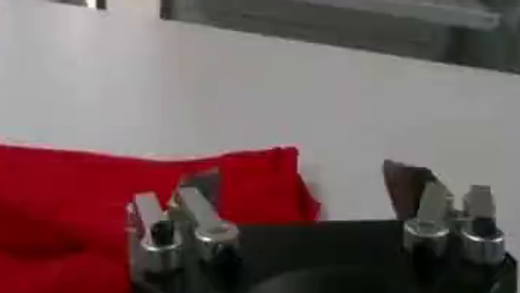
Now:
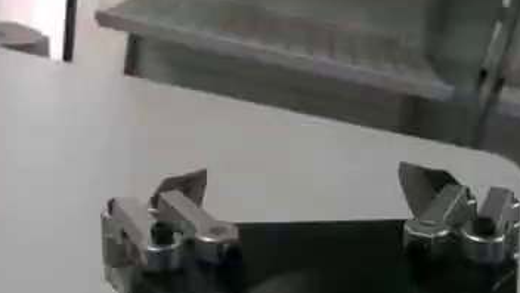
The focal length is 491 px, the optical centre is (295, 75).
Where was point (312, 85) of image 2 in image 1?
[350, 23]
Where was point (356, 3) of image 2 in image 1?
out of view
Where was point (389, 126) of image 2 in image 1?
[432, 61]
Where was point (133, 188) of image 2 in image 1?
[165, 132]
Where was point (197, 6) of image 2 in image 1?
out of view
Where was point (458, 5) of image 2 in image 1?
out of view
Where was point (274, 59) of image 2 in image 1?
out of view
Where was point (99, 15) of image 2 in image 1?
out of view
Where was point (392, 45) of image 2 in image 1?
out of view
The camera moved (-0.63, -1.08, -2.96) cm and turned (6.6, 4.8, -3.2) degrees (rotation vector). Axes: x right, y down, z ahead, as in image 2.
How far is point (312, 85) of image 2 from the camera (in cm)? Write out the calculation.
Same point in image 1: (350, 23)
Lens distortion: small
With the camera's turn undone = (350, 23) rotated by (-6.6, -4.8, 3.2) degrees = (310, 82)
Parallax in y = 82 − 85 = -3 px, too small to triangulate
Estimated depth ≈ 156.3 cm
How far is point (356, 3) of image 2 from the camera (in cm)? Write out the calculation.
Same point in image 1: out of view, so can't triangulate
Estimated depth ≈ 151.9 cm
